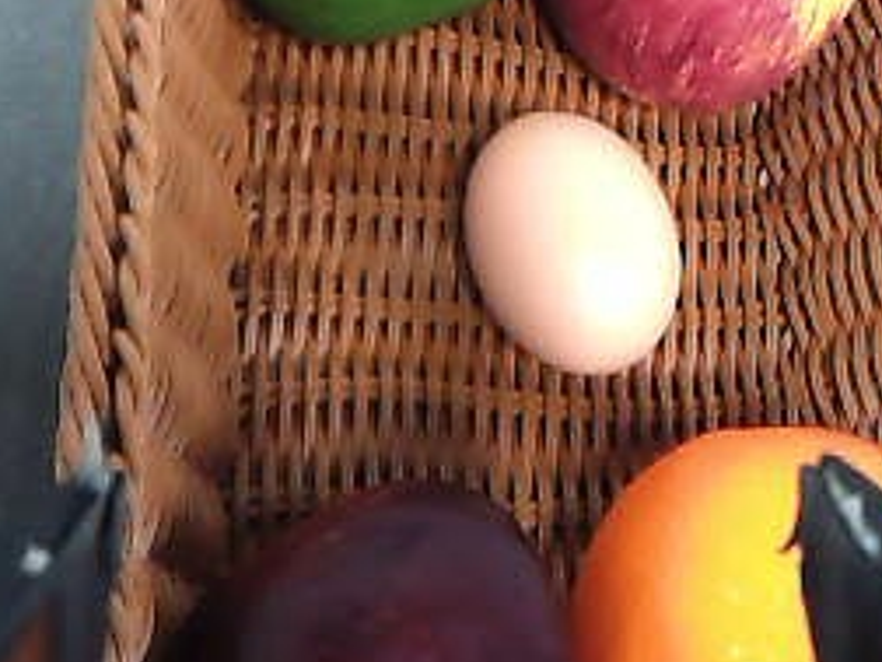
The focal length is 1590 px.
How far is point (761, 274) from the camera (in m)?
0.38
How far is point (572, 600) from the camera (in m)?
0.29
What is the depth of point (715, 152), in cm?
38.7
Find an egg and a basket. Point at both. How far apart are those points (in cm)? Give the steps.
Egg: at (565, 215), depth ≈ 32.5 cm
Basket: at (278, 341), depth ≈ 33.2 cm
Difference across the image ≈ 6.5 cm
Depth difference = 33.2 - 32.5 = 0.7 cm
Distance = sqrt(difference across the image^2 + depth difference^2) = sqrt(6.5^2 + 0.7^2) = 6.5 cm
